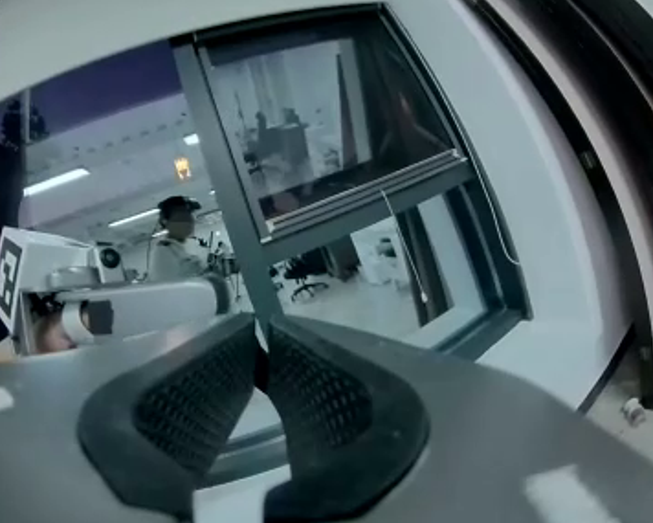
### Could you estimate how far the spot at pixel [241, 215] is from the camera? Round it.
Approximately 28in

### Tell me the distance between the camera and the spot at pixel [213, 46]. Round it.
Approximately 28in

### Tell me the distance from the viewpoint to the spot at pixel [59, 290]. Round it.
Approximately 5in

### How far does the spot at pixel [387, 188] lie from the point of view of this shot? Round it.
Approximately 35in

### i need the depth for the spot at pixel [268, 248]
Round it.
Approximately 31in

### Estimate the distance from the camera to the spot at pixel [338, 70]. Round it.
Approximately 34in

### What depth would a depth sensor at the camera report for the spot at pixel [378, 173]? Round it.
Approximately 36in

